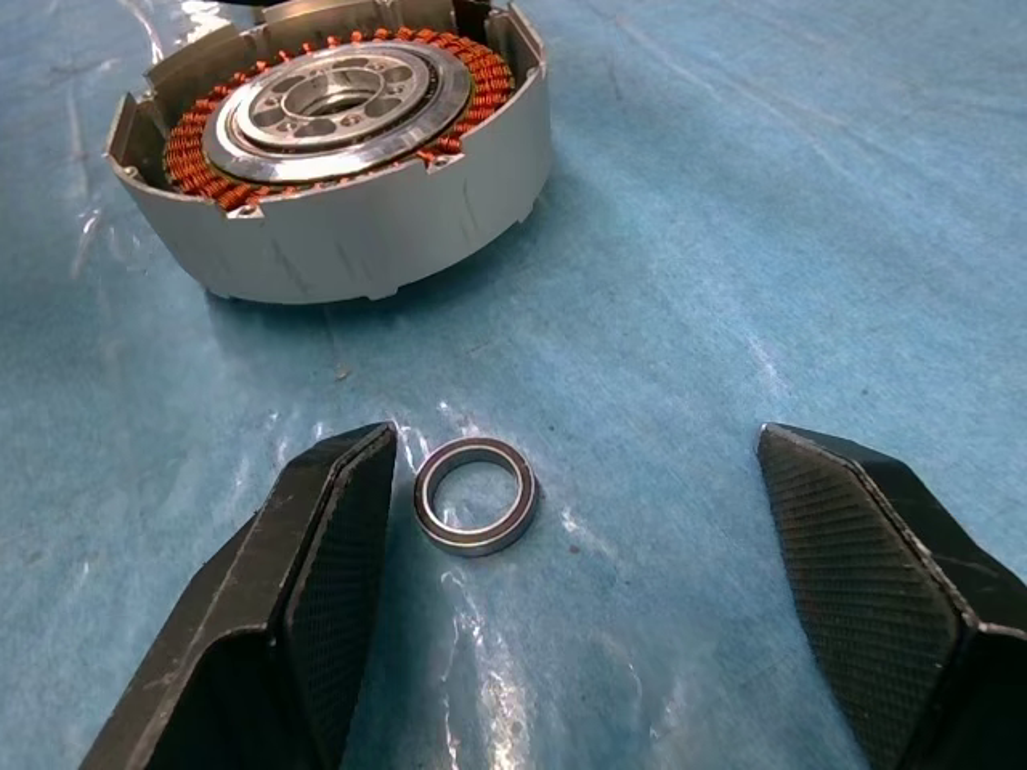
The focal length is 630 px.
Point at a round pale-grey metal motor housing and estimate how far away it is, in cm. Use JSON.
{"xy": [397, 95], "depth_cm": 13.6}
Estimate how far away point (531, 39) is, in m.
0.132
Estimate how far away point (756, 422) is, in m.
0.109
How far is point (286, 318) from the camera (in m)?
0.138
